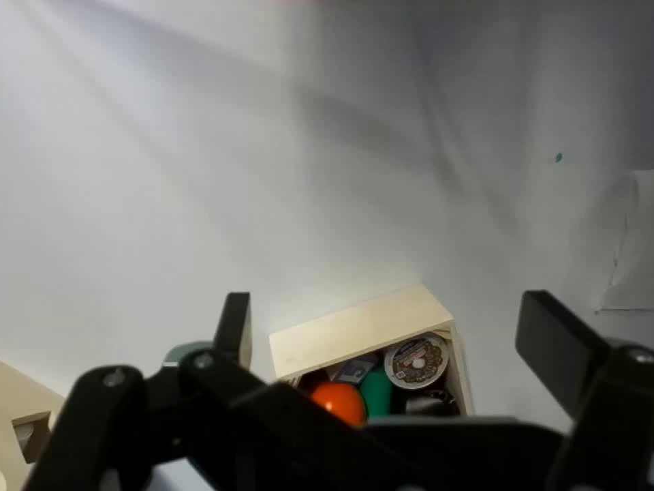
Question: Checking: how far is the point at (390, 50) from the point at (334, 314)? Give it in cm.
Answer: 19.6 cm.

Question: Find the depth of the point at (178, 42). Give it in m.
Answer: 0.304 m.

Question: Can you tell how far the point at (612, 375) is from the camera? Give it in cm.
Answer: 10.9 cm.

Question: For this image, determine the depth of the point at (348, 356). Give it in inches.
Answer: 13.7 in.

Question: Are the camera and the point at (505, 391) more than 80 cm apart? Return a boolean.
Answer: False

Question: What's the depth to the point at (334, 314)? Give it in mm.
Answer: 395 mm.

